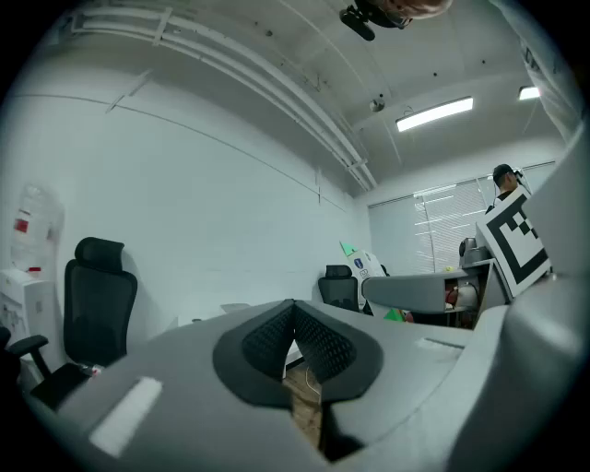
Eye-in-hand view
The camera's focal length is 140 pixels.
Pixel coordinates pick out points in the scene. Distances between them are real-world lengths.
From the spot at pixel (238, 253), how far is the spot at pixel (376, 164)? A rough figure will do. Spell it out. three hundred forty-two centimetres
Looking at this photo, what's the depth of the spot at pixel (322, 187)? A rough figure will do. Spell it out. two hundred eleven centimetres
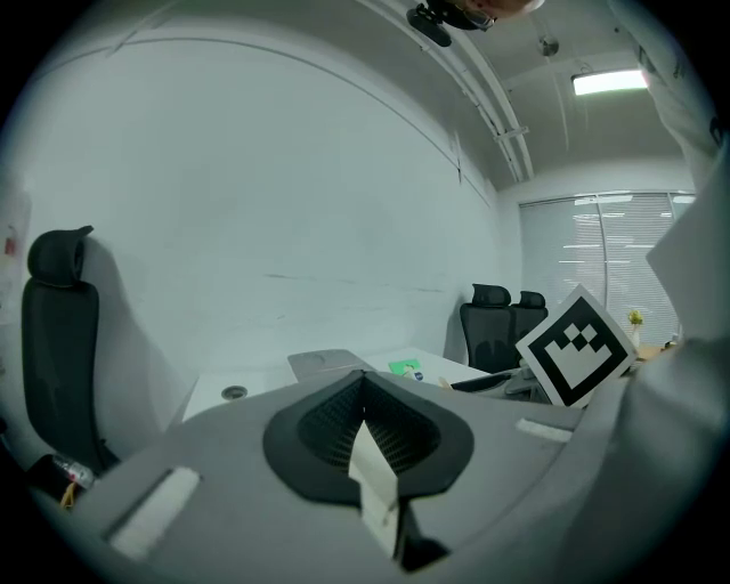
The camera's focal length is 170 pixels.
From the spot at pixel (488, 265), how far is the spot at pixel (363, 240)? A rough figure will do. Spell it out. one hundred sixty-three centimetres
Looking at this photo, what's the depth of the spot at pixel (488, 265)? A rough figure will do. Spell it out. one hundred sixty-two centimetres
